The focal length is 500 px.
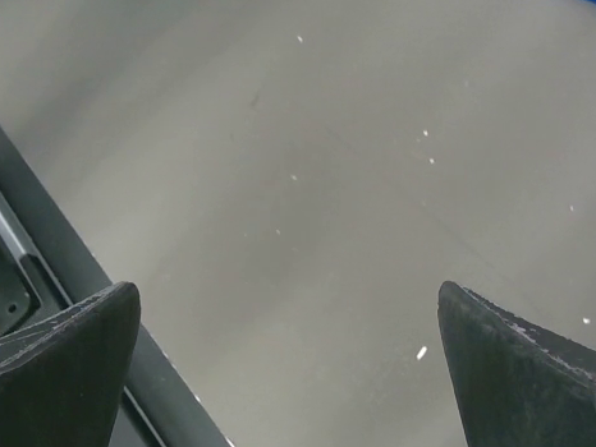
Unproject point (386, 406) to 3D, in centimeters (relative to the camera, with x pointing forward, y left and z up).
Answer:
(28.0, -5.0, -10.3)

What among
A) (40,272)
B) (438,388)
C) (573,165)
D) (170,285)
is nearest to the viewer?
(438,388)

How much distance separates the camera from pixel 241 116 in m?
0.38

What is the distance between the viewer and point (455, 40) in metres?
0.35

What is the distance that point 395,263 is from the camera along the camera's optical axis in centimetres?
30.7

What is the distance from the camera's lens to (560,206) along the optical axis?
29.4cm

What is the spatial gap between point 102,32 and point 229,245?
0.25 metres

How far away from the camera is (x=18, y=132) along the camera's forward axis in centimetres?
43.4

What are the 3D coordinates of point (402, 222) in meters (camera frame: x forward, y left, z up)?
(0.316, -0.066, 0.000)

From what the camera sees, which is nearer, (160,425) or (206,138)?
(160,425)

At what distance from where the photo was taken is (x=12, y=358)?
88 mm

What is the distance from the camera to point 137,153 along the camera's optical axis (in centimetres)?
39.0

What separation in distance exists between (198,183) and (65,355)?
0.889ft

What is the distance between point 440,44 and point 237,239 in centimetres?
19.9

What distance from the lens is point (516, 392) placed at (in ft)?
0.32

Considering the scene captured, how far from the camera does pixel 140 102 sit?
408 millimetres

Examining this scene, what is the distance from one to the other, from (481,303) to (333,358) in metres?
0.19

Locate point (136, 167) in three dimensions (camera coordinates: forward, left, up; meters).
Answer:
(0.386, 0.124, 0.043)

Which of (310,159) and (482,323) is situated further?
(310,159)

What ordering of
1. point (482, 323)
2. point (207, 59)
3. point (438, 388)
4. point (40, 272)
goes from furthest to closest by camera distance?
point (207, 59) → point (40, 272) → point (438, 388) → point (482, 323)

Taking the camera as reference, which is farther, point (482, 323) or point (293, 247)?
point (293, 247)

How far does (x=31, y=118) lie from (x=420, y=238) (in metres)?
0.35

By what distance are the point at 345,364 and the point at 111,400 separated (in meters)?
0.19
